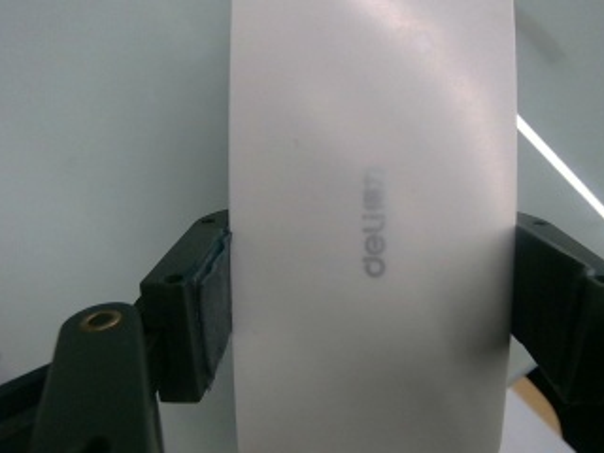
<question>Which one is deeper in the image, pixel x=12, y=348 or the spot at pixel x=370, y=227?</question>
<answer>pixel x=12, y=348</answer>
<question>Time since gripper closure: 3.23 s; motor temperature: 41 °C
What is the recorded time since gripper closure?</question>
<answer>3.23 s</answer>
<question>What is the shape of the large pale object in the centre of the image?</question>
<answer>The object has an elongated rectangular shape.</answer>
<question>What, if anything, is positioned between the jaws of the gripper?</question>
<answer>A smooth, whitish object is held between the jaws of the gripper.</answer>
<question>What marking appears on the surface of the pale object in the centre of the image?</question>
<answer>A grey "deli" logo</answer>
